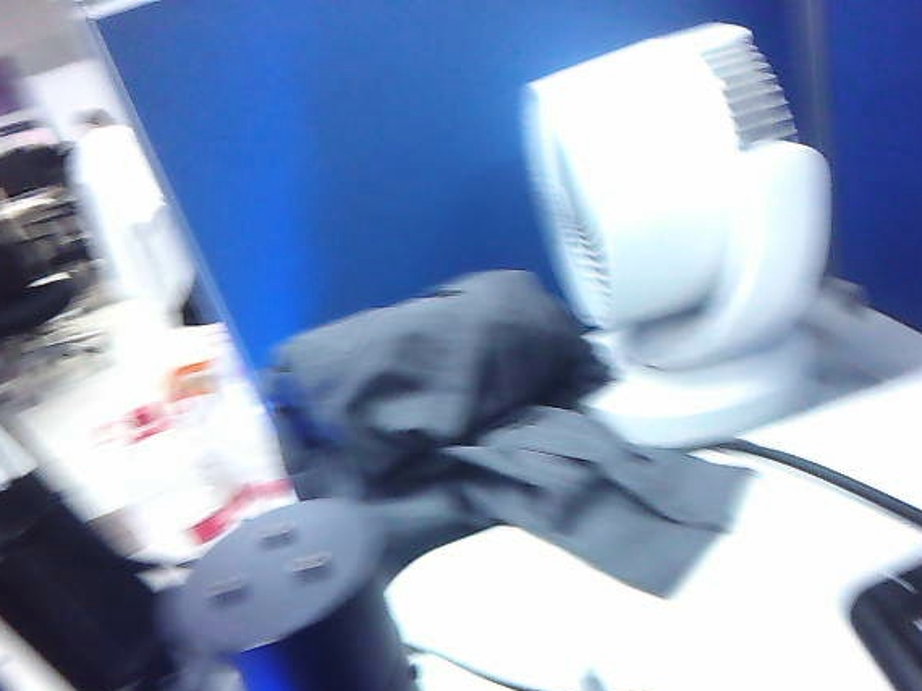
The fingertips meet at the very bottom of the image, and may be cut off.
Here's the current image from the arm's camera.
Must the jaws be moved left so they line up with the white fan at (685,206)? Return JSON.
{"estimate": false}
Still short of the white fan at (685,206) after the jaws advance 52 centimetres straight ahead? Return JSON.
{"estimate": false}
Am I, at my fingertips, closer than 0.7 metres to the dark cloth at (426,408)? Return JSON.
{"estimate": true}
